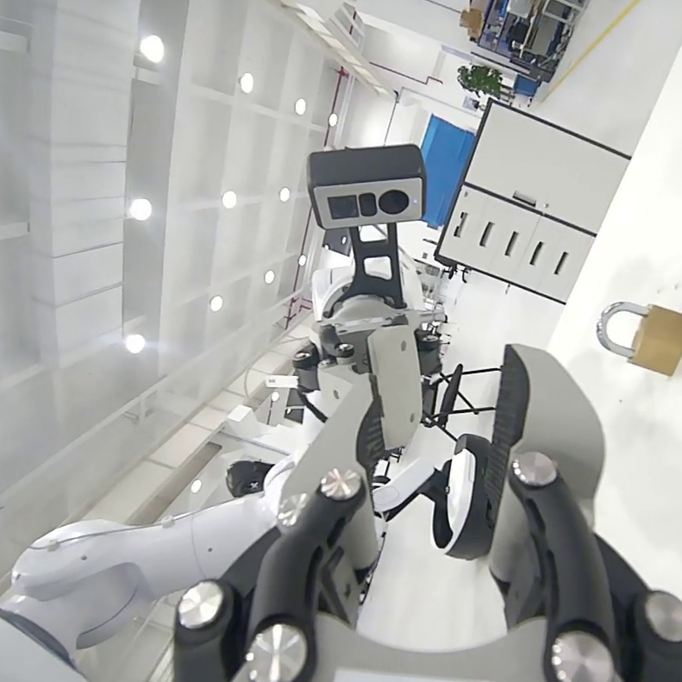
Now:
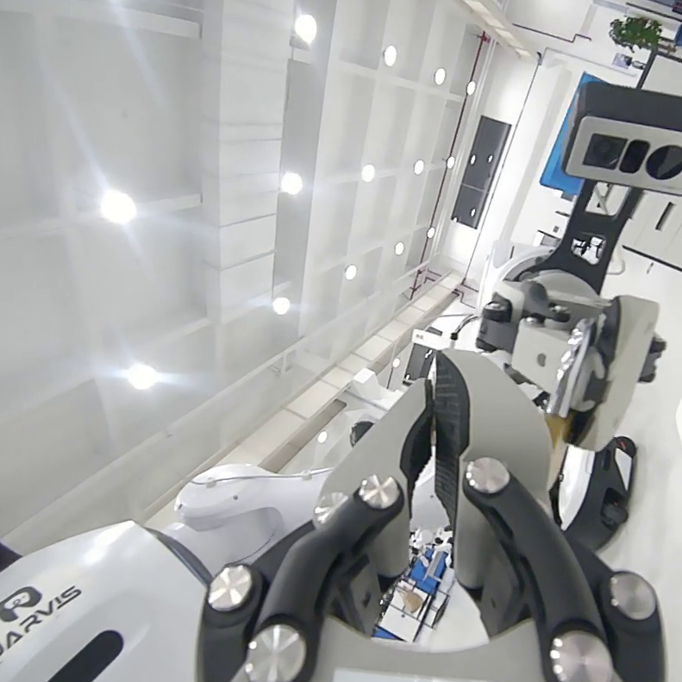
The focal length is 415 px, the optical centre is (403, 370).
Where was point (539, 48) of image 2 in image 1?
[395, 87]
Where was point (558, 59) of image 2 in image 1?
[413, 98]
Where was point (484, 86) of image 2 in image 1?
[345, 119]
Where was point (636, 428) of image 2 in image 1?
hidden
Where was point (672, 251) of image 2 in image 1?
[514, 274]
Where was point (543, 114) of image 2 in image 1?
hidden
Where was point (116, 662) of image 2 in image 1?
out of view
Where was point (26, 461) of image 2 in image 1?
out of view
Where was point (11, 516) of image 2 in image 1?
out of view
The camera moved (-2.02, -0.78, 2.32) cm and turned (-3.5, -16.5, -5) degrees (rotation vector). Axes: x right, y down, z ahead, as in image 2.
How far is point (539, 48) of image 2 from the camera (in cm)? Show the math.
Match in image 1: (395, 87)
Lens distortion: too large to triangulate
Depth: about 666.9 cm
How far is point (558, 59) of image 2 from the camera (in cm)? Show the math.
Match in image 1: (413, 98)
Lens distortion: too large to triangulate
Depth: about 658.8 cm
